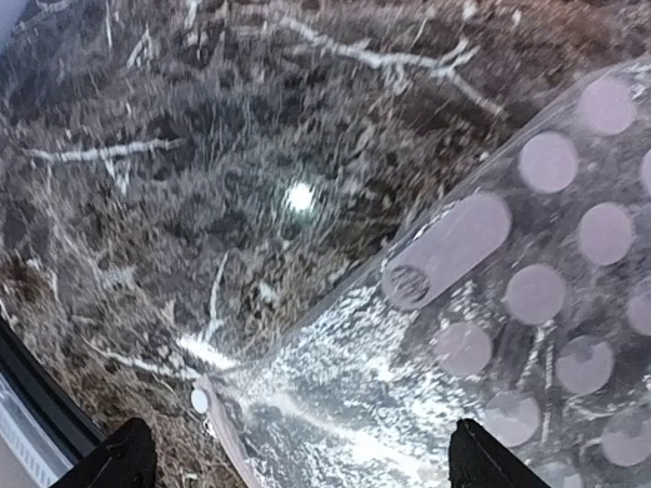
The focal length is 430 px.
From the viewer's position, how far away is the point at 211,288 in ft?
0.89

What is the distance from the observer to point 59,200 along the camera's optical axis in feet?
1.17

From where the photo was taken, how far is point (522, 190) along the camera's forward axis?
0.17m

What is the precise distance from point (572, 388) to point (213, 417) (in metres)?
0.20

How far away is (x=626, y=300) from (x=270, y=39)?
27.7 cm

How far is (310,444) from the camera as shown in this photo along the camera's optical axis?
0.23 m

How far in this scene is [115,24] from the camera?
374mm

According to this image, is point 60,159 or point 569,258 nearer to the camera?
point 569,258

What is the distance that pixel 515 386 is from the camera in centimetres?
17.6

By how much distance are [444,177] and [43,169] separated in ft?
1.30

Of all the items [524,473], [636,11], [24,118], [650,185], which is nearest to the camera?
[524,473]

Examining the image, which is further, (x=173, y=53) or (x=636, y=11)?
(x=173, y=53)

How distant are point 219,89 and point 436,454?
0.28m

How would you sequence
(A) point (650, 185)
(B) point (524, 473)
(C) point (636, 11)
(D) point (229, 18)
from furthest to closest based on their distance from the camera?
(D) point (229, 18)
(C) point (636, 11)
(A) point (650, 185)
(B) point (524, 473)

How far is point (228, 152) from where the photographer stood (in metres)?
0.28

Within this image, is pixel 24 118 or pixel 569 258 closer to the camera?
pixel 569 258

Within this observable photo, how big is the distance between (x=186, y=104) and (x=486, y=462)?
310 millimetres

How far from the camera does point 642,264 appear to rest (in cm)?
15.0

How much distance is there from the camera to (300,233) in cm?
25.3

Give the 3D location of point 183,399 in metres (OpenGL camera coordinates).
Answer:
(-0.095, -0.106, -0.267)

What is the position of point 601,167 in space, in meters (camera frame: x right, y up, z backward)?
(0.120, 0.032, -0.157)

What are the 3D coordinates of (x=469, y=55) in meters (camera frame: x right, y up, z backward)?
(0.087, 0.111, -0.229)

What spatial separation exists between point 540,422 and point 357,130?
187 mm
